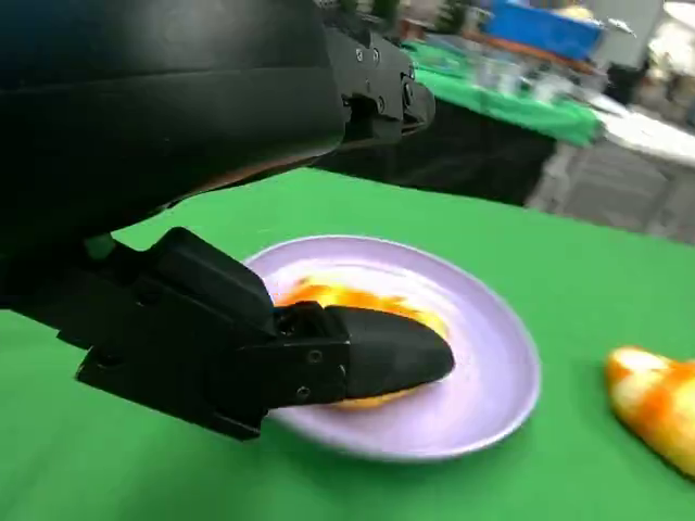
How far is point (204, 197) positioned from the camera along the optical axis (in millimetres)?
397

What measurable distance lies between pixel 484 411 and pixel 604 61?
123.1 centimetres

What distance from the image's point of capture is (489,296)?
318 millimetres

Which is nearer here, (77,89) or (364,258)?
(77,89)

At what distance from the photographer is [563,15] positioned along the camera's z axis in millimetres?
903

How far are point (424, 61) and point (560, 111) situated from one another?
0.348 metres

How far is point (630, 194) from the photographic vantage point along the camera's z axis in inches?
42.84

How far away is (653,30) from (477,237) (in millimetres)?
994

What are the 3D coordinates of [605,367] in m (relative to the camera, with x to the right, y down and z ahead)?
(0.192, 0.081, 0.323)

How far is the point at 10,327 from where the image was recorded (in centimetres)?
22.4

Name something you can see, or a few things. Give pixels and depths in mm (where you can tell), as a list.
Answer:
- bread (327, 296)
- plate (478, 396): 257 mm

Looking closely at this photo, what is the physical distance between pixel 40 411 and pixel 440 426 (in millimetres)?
195

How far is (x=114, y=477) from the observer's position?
0.572 feet

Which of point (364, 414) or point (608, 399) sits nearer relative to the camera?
point (364, 414)

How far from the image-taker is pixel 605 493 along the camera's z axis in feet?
0.751

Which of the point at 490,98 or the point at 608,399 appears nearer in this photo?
the point at 608,399

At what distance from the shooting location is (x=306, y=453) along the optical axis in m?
0.205

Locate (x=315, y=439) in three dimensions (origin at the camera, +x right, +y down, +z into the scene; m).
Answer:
(-0.017, 0.078, 0.188)
